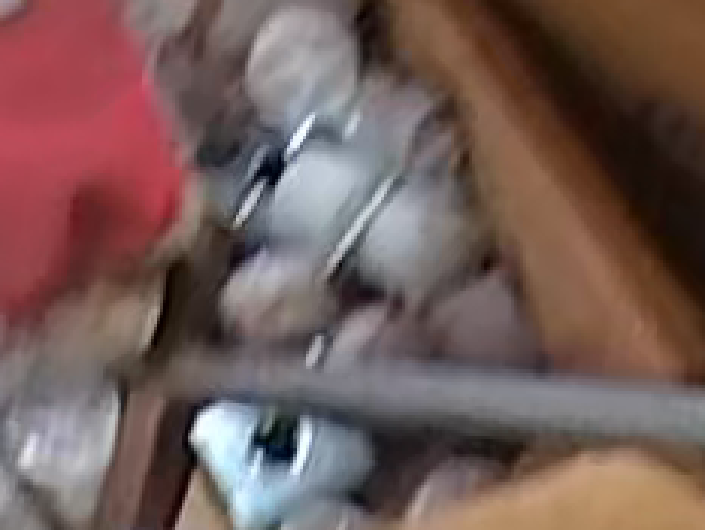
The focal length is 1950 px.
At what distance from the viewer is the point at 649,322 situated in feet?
1.709

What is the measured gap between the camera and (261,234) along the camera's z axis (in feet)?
2.037

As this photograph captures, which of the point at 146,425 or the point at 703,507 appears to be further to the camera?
the point at 146,425

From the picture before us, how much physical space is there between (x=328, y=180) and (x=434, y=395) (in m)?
0.106

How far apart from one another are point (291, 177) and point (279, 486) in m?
0.099

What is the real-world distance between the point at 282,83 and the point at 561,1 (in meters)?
0.115

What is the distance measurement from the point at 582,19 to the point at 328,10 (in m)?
0.110

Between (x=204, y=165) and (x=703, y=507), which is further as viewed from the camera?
(x=204, y=165)

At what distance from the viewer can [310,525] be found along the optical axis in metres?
0.595

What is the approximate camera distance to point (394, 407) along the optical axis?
0.554 m

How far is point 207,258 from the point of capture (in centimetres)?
60.1

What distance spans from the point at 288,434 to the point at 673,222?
0.135 m

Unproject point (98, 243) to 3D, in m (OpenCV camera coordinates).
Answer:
(-0.076, -0.006, 0.579)

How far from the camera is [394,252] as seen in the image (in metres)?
0.612

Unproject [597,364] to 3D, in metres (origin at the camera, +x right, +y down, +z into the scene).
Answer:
(0.067, 0.027, 0.539)

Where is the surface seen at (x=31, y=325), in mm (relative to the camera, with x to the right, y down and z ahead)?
(-97, 18, 589)

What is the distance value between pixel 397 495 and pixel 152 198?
0.378 feet

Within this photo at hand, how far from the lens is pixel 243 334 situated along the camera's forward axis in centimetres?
61.4

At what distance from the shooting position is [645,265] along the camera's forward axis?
536 millimetres

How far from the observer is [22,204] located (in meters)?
0.567
